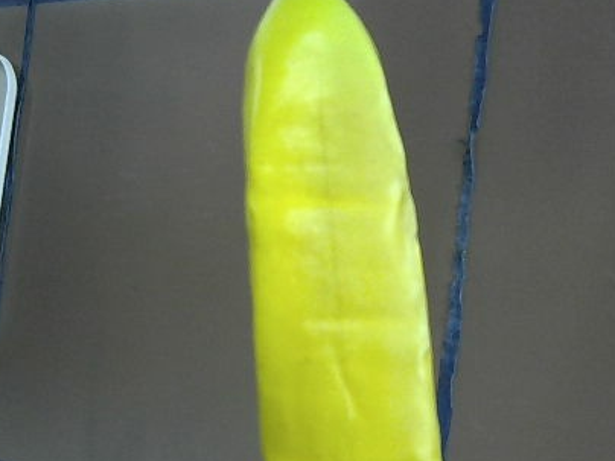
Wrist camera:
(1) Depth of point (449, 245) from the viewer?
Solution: ~404 millimeters
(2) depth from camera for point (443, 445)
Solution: ~402 millimeters
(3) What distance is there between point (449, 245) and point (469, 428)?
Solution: ~101 millimeters
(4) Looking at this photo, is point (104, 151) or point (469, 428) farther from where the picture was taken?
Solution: point (104, 151)
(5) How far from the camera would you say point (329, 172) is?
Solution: ~124 millimeters
